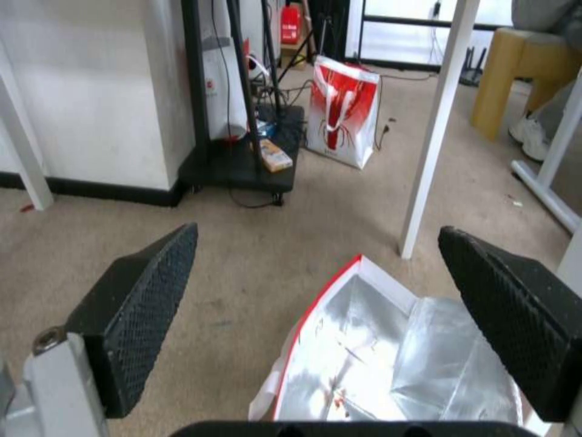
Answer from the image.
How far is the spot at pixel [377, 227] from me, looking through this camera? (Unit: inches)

~40.4in

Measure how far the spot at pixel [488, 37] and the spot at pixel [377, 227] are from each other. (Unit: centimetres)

~234.5cm

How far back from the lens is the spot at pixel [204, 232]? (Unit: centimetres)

~96.2cm

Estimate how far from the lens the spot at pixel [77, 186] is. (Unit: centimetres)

~104.8cm

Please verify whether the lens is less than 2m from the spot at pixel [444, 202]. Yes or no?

Yes

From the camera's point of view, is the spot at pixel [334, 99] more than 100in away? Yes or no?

No

